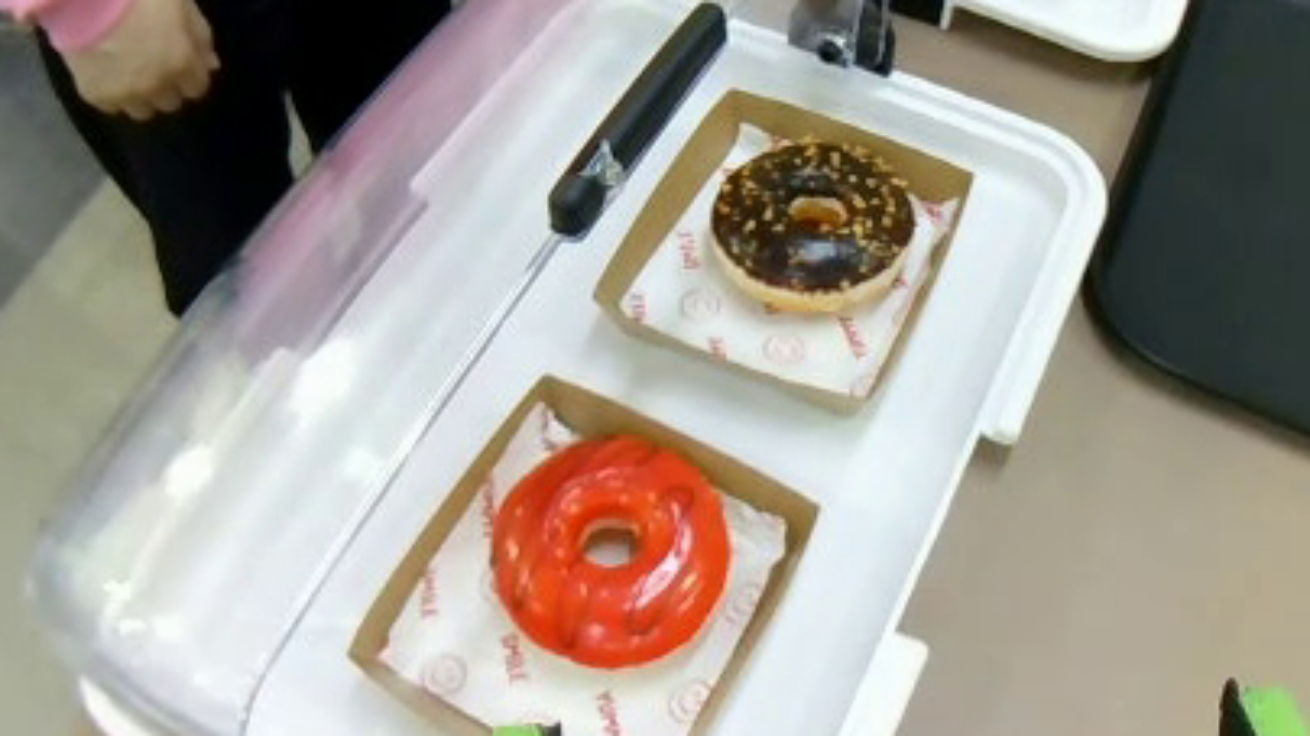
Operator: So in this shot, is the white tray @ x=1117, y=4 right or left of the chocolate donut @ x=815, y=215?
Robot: Right
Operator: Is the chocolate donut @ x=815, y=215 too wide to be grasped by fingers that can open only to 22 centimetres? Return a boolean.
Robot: False
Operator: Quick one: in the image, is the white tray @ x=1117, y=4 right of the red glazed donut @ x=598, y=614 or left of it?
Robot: Right
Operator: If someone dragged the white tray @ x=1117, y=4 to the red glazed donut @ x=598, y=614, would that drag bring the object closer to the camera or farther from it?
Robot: Closer
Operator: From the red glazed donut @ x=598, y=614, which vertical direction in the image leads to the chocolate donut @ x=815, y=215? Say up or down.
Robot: Up
